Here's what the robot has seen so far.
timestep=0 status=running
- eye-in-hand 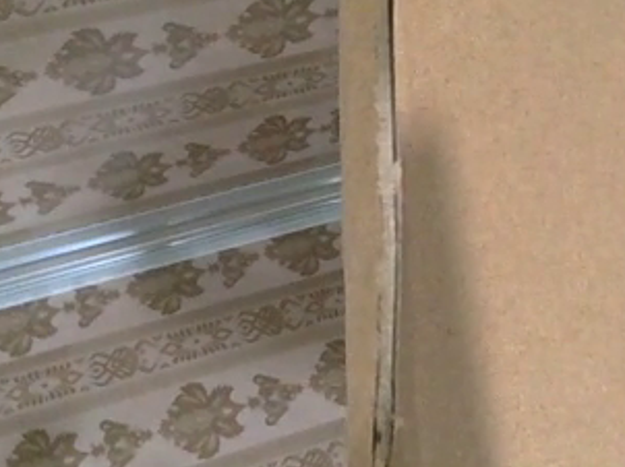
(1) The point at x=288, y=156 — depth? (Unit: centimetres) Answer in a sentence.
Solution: Measured from the camera, the point at x=288, y=156 is 76.8 centimetres away.
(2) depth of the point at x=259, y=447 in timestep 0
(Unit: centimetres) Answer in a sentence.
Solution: The depth of the point at x=259, y=447 in timestep 0 is 69.2 centimetres.
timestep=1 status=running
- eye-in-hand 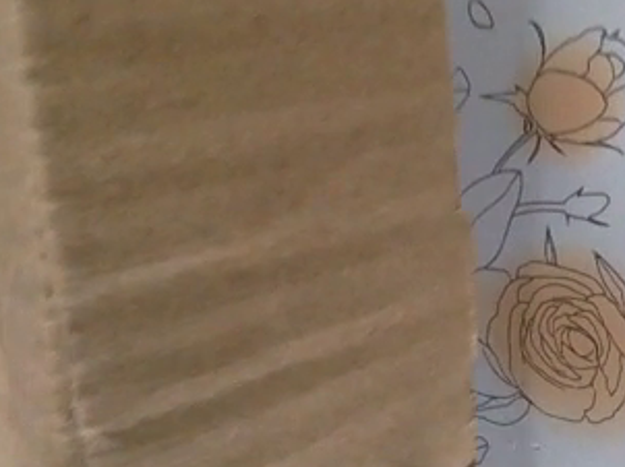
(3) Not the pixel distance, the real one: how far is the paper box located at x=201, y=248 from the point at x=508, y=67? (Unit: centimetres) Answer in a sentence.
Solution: Measured point to point, the paper box located at x=201, y=248 and the point at x=508, y=67 are 7.0 centimetres apart.
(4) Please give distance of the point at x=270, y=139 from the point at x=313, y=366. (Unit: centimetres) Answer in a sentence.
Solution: The distance from the point at x=270, y=139 to the point at x=313, y=366 is 2.4 centimetres.
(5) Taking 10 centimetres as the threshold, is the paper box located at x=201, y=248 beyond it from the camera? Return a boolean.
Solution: false
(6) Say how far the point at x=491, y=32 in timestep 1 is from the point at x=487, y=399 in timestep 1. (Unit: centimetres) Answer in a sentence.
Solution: The point at x=487, y=399 in timestep 1 lies at a distance from the point at x=491, y=32 in timestep 1 of about 6.3 centimetres.
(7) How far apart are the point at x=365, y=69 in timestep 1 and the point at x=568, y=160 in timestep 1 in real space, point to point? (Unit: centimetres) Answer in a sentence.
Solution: Measured point to point, the point at x=365, y=69 in timestep 1 and the point at x=568, y=160 in timestep 1 are 4.9 centimetres apart.
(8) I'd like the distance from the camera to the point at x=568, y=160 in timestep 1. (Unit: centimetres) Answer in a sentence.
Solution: The distance between the camera and the point at x=568, y=160 in timestep 1 comes out to 12.1 centimetres.
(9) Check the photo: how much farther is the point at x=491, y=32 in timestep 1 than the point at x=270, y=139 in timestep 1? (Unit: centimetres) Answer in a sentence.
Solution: Seen from the camera, the point at x=491, y=32 in timestep 1 lies further off than the point at x=270, y=139 in timestep 1 by about 4.8 centimetres.
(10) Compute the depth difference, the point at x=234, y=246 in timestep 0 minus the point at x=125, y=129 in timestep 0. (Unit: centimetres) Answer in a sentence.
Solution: Subtracting the depth of the point at x=125, y=129 in timestep 0 from that of the point at x=234, y=246 in timestep 0 gives 12.1 centimetres.
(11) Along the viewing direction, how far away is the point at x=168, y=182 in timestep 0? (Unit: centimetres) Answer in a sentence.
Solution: Along the camera's viewing axis, the point at x=168, y=182 in timestep 0 is 74.5 centimetres out.
